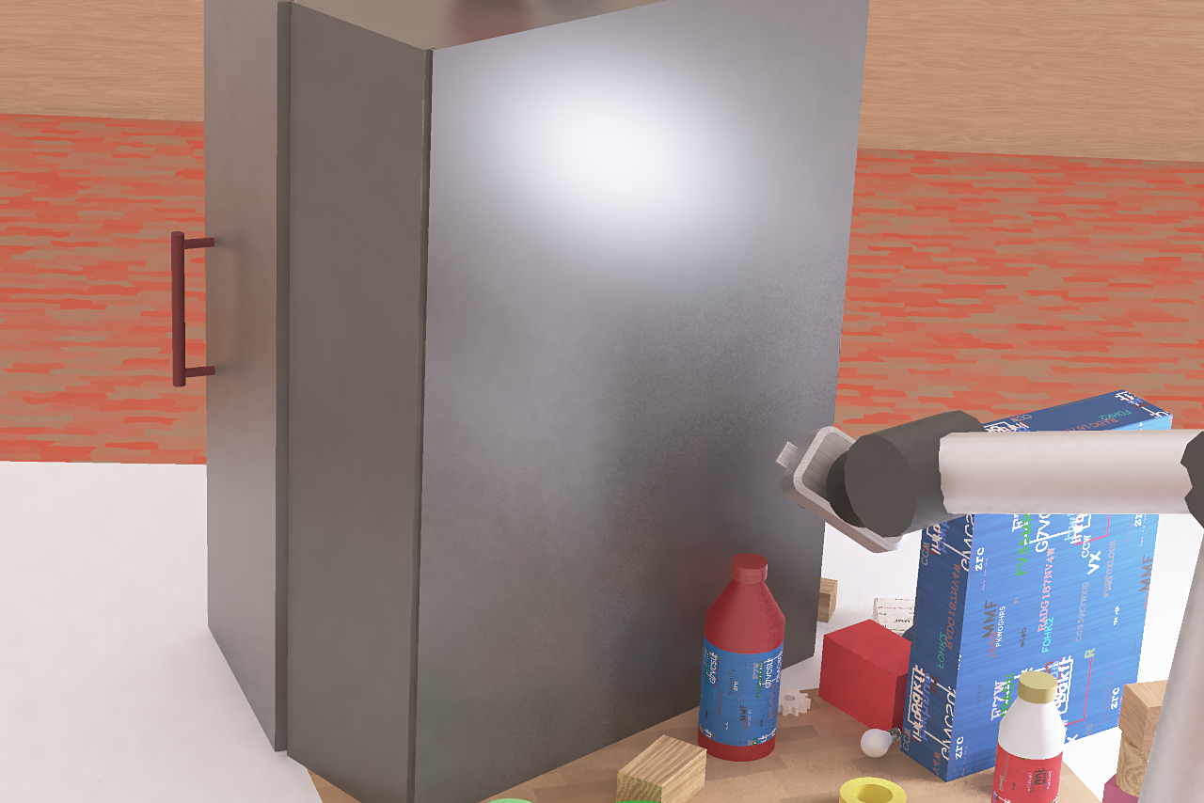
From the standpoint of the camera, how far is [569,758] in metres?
2.431

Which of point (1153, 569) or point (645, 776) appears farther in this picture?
point (1153, 569)

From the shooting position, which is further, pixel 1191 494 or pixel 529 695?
pixel 529 695

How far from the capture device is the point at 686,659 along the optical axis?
249.8 centimetres

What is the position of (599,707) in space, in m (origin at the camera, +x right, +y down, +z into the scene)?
(-0.002, 0.253, 2.438)

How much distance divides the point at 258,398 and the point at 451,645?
25.6 centimetres

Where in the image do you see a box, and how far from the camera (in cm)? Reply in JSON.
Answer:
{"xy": [866, 673], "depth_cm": 249.7}

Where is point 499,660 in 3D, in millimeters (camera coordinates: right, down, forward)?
(-81, 204, 2331)

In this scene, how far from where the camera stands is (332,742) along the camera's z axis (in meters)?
2.369

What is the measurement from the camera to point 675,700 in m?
2.506

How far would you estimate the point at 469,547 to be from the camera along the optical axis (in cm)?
226.5

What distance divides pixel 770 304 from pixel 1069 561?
32.3 cm

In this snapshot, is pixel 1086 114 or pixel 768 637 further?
pixel 1086 114

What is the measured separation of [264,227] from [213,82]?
17.7cm

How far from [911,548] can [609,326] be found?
2.117ft

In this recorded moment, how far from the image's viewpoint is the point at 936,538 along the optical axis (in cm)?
238.1

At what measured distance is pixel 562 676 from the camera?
239.1 cm

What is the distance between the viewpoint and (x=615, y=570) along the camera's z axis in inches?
94.31

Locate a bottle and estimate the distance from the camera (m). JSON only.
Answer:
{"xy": [1030, 744], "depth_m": 2.302}
